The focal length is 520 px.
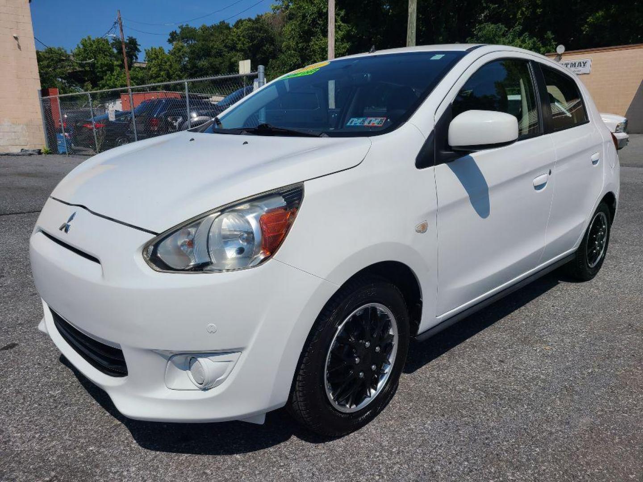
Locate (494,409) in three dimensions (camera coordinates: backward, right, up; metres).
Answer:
(-2.44, 0.81, -0.79)

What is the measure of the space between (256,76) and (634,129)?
18659 mm

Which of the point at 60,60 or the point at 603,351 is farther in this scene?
the point at 60,60

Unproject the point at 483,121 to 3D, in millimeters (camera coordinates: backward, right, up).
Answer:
(-2318, 723, 532)

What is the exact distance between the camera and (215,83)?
10227mm

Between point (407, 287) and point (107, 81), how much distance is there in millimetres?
74163

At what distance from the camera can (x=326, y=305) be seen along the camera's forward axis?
1993 millimetres

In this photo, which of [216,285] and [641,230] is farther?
[641,230]

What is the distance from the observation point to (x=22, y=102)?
16.9 m

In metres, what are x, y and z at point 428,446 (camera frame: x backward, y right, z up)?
(-2.17, 0.45, -0.86)

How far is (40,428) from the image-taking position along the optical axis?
228cm

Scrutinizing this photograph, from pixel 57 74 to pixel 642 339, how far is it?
78112mm

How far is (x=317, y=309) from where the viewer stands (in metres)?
1.92

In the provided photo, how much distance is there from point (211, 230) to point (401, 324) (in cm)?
100

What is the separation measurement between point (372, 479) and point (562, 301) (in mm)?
2417

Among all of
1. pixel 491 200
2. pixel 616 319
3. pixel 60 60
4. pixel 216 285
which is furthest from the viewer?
pixel 60 60

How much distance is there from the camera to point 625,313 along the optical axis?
3549 mm

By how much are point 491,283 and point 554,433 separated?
823 millimetres

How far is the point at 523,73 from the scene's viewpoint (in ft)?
10.4

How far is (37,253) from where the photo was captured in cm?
227

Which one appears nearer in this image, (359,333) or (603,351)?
(359,333)

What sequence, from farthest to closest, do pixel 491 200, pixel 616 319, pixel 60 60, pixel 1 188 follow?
pixel 60 60
pixel 1 188
pixel 616 319
pixel 491 200

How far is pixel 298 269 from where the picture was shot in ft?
6.05
